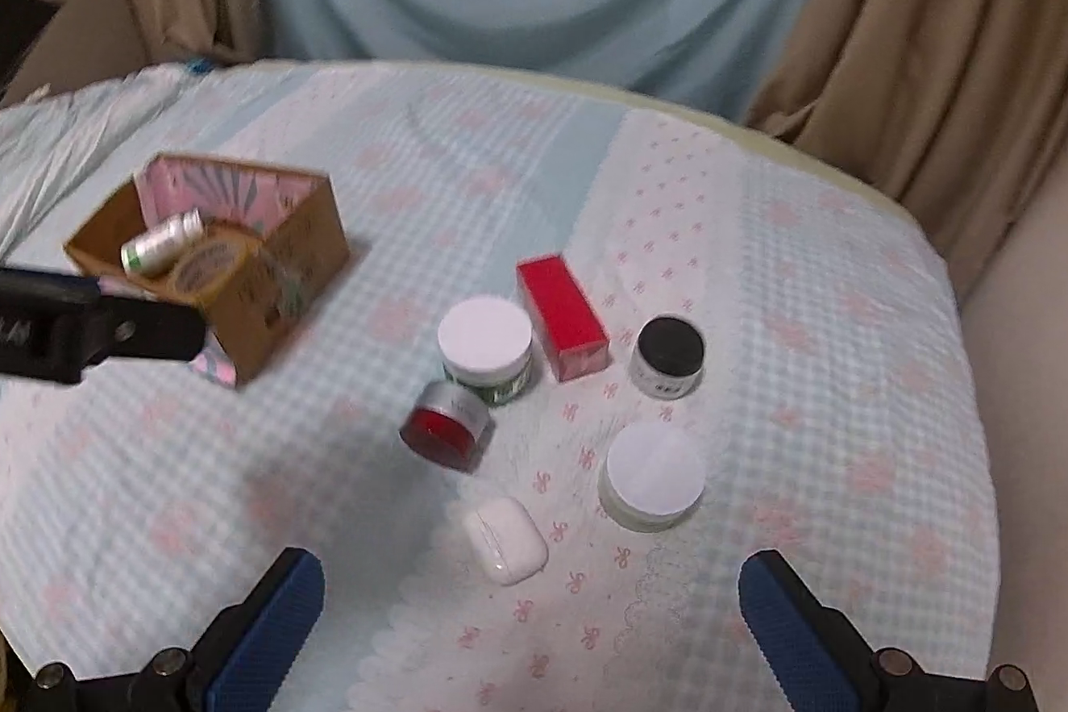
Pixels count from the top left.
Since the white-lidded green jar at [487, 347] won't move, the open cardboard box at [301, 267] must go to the right in the image to meet it.
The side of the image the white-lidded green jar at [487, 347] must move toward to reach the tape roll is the left.
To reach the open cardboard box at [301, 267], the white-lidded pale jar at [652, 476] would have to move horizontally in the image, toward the left.
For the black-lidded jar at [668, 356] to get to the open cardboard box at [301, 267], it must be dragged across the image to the left.
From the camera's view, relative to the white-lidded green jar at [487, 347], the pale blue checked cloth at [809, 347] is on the right.
